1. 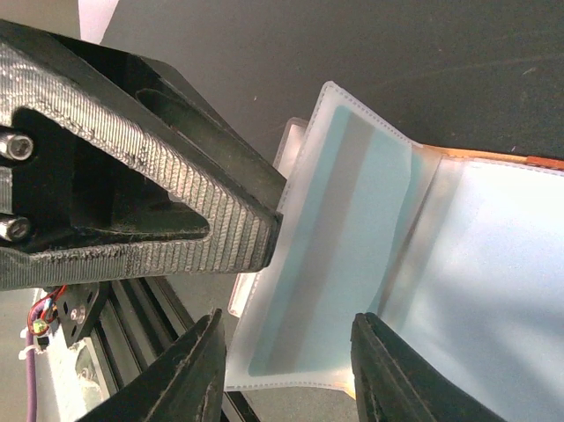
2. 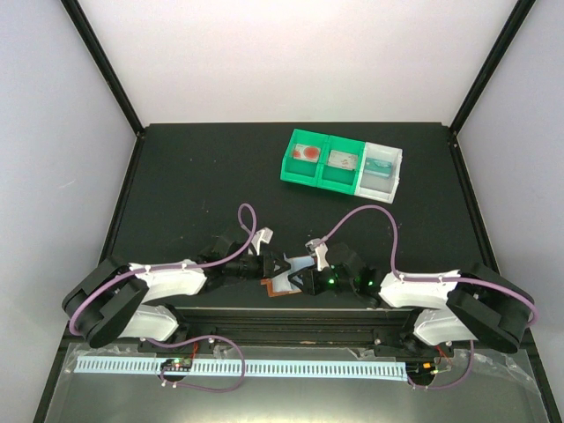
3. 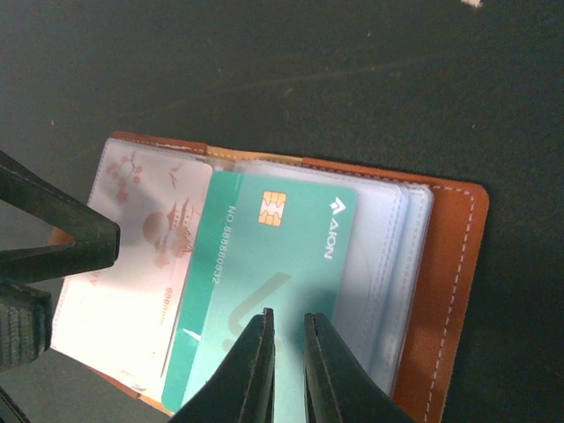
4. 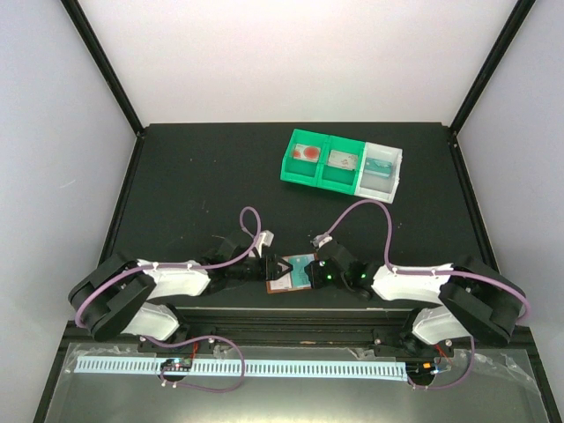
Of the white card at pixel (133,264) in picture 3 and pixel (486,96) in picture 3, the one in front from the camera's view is pixel (486,96) in picture 3.
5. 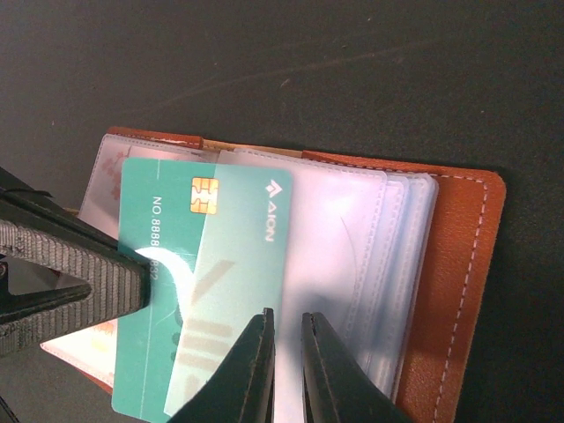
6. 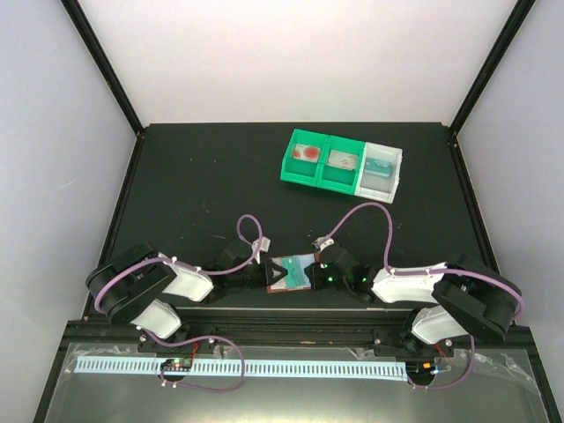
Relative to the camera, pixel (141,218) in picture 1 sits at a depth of 5.0 inches.
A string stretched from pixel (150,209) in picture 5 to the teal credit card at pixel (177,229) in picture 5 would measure 0.4 inches.
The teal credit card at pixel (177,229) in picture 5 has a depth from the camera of 4.3 inches.
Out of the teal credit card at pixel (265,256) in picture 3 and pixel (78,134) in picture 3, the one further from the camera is pixel (78,134) in picture 3.
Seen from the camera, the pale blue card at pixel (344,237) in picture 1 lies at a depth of 4.5 inches.
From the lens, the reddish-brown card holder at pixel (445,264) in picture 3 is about 3.8 inches away.
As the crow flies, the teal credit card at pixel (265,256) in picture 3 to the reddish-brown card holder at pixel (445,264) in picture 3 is 2.1 inches.
